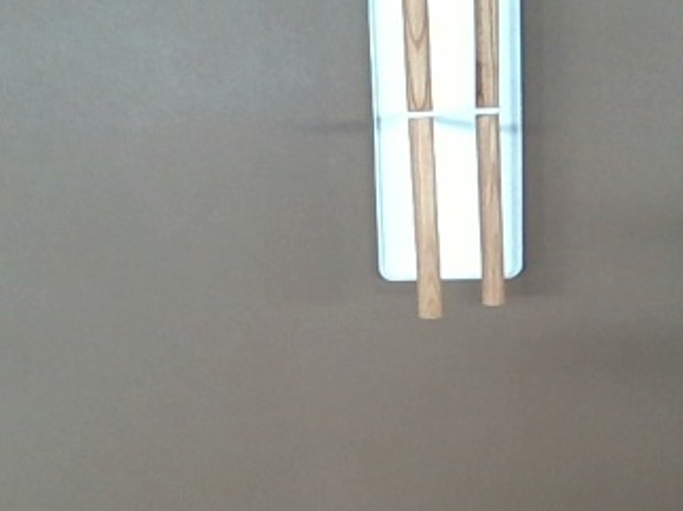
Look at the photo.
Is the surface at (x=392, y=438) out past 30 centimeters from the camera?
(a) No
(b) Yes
b
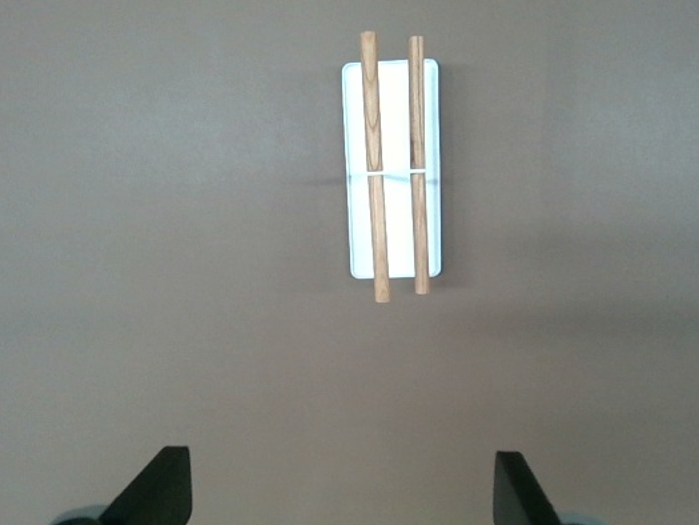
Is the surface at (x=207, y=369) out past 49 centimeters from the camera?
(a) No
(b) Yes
b
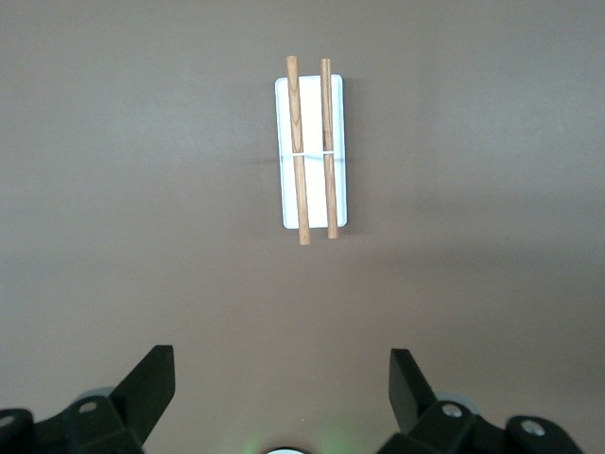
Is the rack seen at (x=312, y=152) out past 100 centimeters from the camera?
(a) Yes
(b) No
b
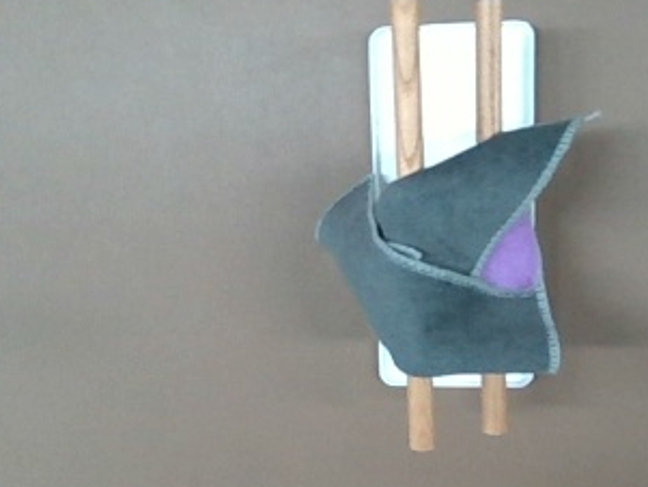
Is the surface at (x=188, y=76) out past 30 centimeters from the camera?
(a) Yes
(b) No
a
